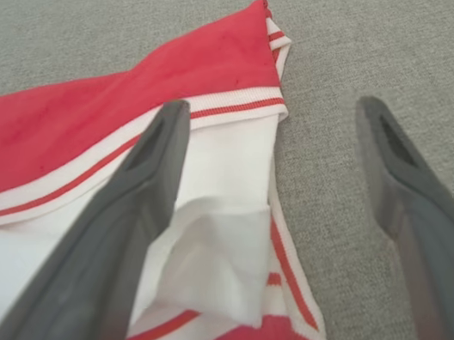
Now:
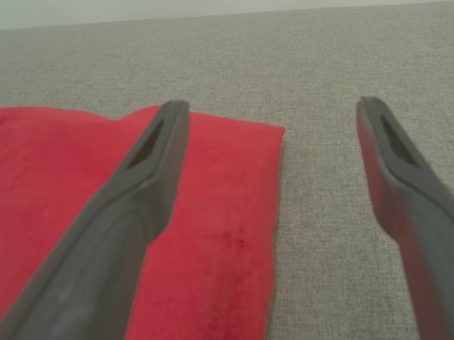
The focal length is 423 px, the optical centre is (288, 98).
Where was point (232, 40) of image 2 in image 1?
[5, 3]
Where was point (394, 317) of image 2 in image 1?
hidden
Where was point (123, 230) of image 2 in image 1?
on the gripper
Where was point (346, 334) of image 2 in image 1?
out of view
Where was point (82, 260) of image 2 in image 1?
on the gripper
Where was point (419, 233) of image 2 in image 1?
on the gripper
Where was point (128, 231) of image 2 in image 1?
on the gripper
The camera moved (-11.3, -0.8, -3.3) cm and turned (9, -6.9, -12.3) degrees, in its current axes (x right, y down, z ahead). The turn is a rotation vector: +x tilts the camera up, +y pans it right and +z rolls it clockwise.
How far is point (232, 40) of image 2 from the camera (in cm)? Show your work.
Match in image 1: (5, 3)
Lens distortion: small
Corrected for the turn = (5, 3) rotated by (-9, 6.9, 12.3) degrees = (97, 27)
Shift in x = 97 − 232 = -135 px
Pixels from centre = 97 − 288 = -191 px
Depth = (focal length × move right − pixels from centre × move ahead) ÷ shift = (423 × (-11.3) − (-191) × (-3.3)) ÷ (-135) = (-4779.9 − 630.3) ÷ (-135) = -5410.2 ÷ (-135) = 40.1 cm
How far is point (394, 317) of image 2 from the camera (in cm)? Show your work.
Match in image 1: hidden, so can't triangulate
Depth by eye ≈ 17.2 cm
